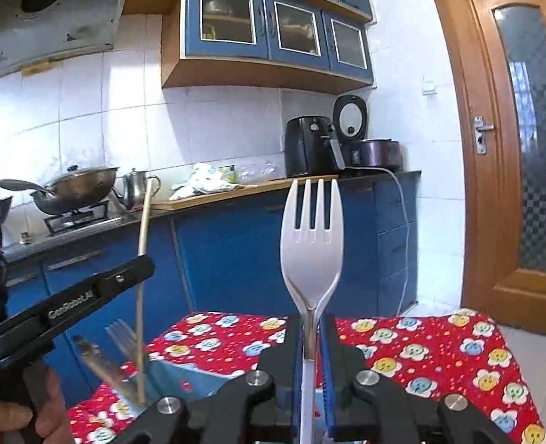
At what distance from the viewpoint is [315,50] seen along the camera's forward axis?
1219mm

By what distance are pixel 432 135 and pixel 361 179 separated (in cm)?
54.6

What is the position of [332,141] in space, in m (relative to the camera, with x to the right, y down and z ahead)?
(0.251, -0.350, 1.202)

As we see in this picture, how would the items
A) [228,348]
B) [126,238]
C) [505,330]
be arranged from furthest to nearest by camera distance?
[505,330] → [126,238] → [228,348]

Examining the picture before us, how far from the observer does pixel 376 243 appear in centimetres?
124.5

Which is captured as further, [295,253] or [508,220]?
[508,220]

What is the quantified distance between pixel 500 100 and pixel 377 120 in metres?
0.735

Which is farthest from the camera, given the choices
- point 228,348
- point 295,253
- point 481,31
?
point 481,31

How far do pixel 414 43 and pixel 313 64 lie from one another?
598 millimetres

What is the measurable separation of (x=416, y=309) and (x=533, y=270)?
28.90 inches

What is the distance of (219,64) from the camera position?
1032mm

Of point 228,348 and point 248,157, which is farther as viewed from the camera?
point 248,157

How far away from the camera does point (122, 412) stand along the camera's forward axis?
0.285 m

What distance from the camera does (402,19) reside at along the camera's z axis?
1.212m

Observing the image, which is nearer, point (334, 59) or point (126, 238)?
point (126, 238)

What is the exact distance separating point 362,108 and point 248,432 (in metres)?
1.708

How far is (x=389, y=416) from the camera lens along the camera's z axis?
0.056 m

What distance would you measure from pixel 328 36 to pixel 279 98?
439 millimetres

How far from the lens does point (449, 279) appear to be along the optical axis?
1.334m

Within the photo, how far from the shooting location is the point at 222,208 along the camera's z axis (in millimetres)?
813

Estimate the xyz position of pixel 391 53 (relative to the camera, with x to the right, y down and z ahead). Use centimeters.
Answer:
(63.0, -98.1, 134.3)

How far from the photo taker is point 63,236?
58.0 cm

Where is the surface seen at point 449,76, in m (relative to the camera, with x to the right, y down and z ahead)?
(0.841, -0.757, 1.110)
